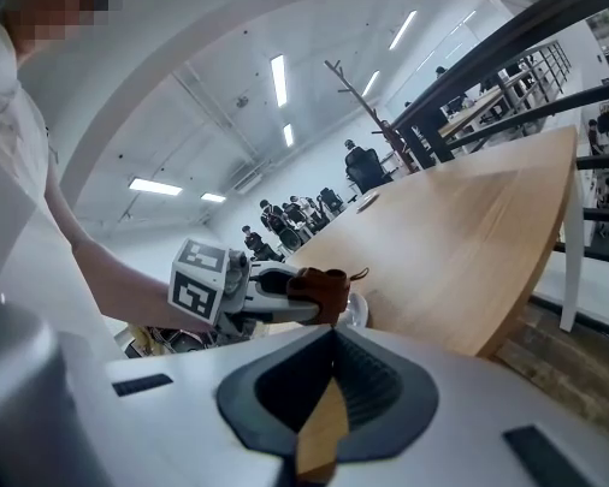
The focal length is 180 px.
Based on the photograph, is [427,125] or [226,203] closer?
[427,125]

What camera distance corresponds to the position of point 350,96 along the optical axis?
4608mm

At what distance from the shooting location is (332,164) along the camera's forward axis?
545.6 cm

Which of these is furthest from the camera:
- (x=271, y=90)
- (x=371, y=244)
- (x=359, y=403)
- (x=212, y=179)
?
(x=212, y=179)

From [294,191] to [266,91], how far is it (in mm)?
2903

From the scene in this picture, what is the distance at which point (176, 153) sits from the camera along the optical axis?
2.975 metres

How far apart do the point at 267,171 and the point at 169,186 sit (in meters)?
3.260

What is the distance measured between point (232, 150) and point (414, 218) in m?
4.986

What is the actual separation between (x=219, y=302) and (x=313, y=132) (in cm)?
647.2

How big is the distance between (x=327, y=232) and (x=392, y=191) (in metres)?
0.413

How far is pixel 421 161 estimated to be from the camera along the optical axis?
0.761m

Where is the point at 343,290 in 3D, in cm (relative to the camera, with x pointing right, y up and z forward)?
(5.3, -6.5, 24.1)

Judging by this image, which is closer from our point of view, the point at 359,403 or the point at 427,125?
the point at 359,403

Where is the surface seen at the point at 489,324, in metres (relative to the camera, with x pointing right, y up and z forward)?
(0.155, -0.072, 0.100)

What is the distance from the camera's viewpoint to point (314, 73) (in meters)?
3.203

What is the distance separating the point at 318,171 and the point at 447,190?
559.2 cm

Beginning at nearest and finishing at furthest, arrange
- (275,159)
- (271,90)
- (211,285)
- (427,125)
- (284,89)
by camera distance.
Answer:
(211,285) → (427,125) → (284,89) → (271,90) → (275,159)

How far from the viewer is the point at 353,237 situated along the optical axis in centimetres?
60.8

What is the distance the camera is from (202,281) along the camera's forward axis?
18.8 centimetres

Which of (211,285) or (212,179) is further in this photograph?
(212,179)

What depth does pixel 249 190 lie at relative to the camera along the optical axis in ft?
18.218

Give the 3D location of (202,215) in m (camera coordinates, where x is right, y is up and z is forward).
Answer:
(-3.082, 0.814, 5.207)

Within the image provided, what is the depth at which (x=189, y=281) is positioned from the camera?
0.188 metres
